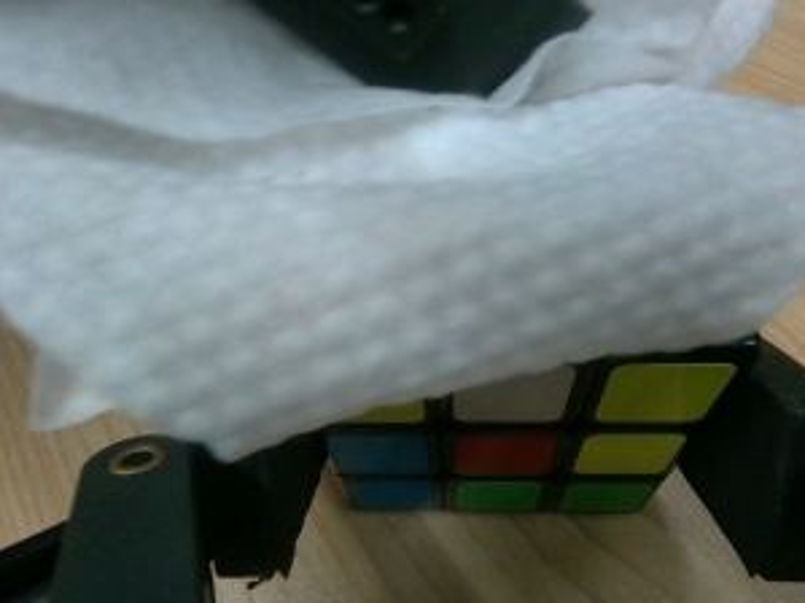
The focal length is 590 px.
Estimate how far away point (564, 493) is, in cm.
9.3
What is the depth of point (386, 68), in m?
0.069
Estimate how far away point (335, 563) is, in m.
0.106
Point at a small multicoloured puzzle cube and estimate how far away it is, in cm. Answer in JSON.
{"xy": [529, 450], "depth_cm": 8.0}
